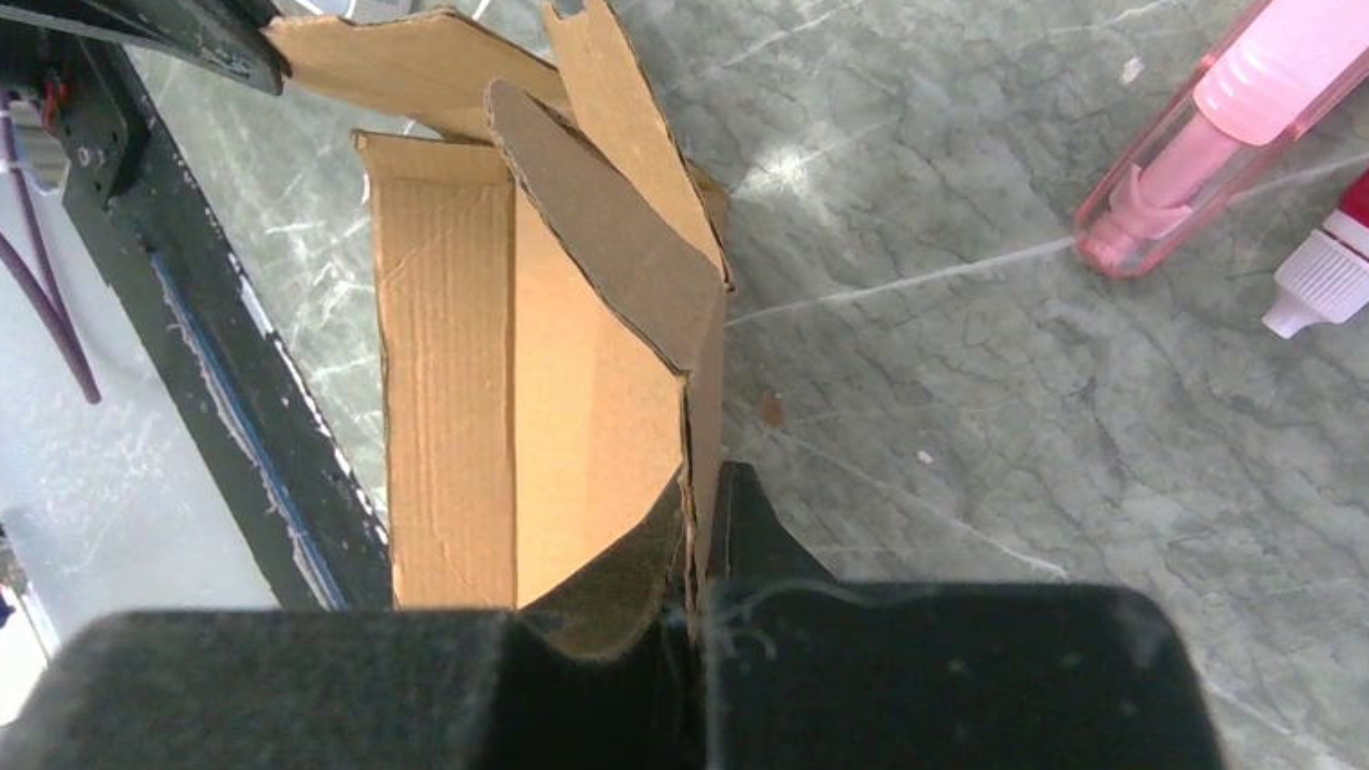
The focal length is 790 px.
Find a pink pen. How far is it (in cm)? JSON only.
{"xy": [1351, 0], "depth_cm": 14.4}
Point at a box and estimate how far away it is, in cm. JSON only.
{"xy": [549, 275], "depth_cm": 27.2}
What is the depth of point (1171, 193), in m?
0.166
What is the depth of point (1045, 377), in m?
0.199
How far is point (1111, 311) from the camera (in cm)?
18.8
